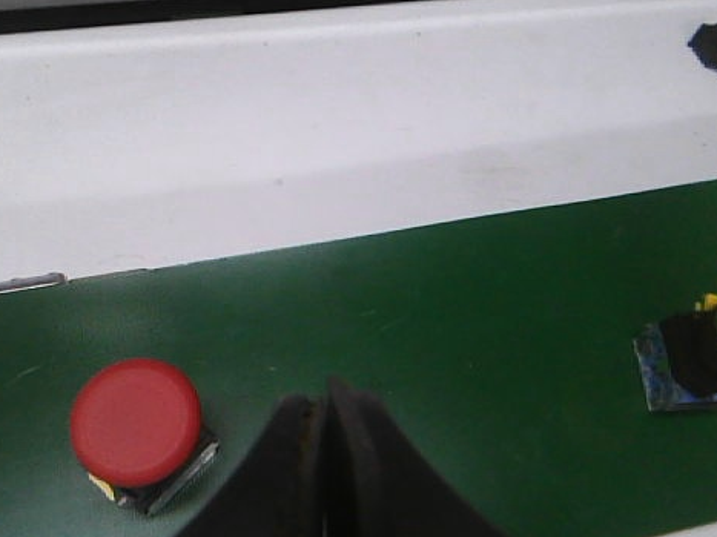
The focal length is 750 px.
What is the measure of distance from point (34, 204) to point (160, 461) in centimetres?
21.2

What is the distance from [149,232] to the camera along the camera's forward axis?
39.2cm

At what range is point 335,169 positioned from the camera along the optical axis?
1.384 feet

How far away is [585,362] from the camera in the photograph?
324 mm

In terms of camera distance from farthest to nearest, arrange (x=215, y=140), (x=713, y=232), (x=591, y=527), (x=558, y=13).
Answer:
(x=558, y=13)
(x=215, y=140)
(x=713, y=232)
(x=591, y=527)

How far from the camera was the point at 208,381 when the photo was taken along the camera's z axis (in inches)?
11.80

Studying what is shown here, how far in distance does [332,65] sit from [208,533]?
401 mm

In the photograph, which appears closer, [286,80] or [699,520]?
[699,520]

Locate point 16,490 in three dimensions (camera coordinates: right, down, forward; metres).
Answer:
(-0.127, 0.082, 0.275)

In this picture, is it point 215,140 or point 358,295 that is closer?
point 358,295

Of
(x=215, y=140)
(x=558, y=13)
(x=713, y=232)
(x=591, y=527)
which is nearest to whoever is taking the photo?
(x=591, y=527)

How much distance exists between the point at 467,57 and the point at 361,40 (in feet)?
0.215

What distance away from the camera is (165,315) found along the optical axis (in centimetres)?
30.7

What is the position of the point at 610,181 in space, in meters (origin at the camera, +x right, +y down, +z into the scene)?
(0.144, -0.050, 0.442)

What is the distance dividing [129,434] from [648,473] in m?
0.205

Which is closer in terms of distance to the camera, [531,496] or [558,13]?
[531,496]

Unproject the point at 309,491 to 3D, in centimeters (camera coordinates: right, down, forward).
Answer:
(-0.6, 2.6, 8.9)

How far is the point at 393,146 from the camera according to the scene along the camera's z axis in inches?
17.03

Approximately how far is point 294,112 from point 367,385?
7.49 inches

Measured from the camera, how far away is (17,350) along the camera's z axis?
0.964 ft

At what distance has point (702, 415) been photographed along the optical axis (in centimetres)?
32.2

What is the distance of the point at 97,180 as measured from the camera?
1.312 ft

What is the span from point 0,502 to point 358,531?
0.770ft
